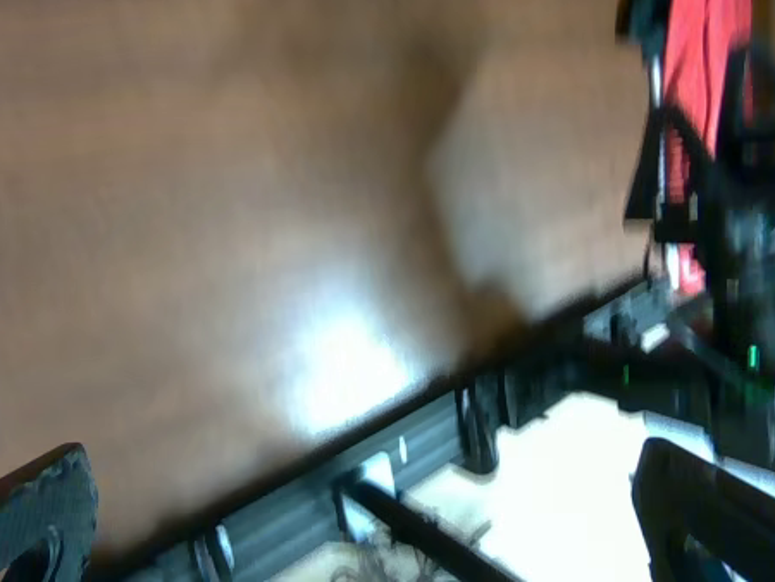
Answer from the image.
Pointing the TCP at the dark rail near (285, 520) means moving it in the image down.
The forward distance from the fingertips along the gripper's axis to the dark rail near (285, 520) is 8.1 inches.
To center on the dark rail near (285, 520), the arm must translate left.
